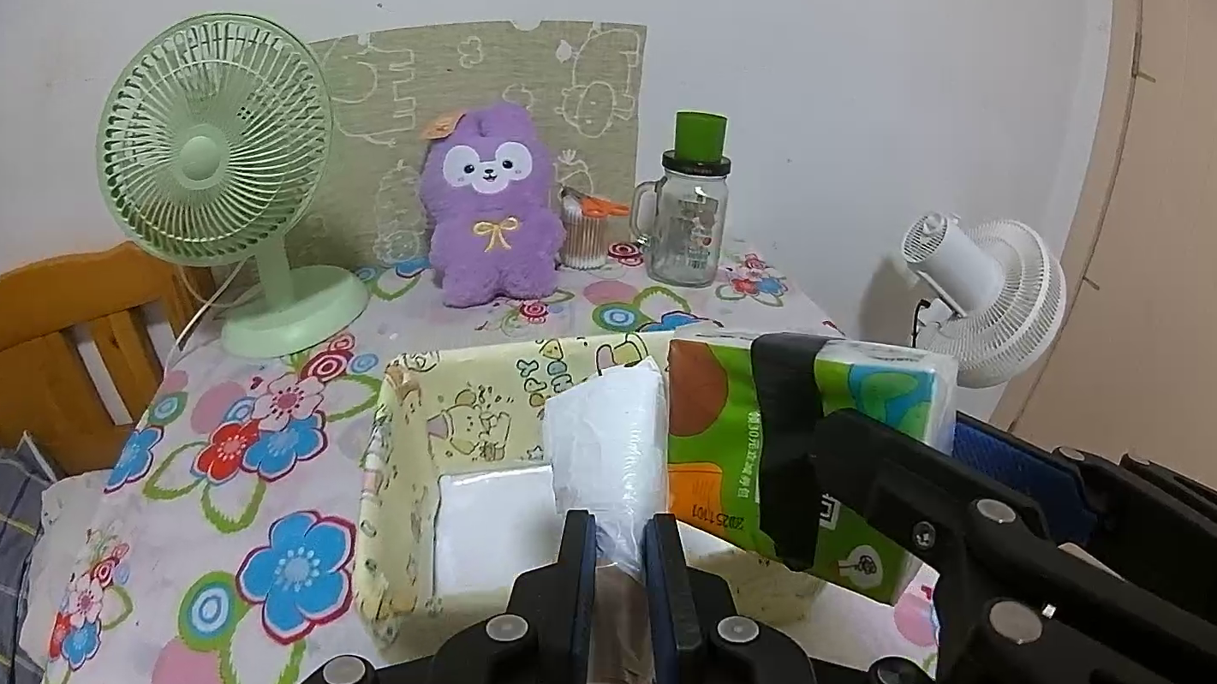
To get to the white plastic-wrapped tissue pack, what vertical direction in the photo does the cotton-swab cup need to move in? down
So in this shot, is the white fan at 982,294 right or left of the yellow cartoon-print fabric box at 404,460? right
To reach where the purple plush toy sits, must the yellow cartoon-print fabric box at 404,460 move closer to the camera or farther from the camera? farther
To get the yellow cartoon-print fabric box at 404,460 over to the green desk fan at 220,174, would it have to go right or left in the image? left
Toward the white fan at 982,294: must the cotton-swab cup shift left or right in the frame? right
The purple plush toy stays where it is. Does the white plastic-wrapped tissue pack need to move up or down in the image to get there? up
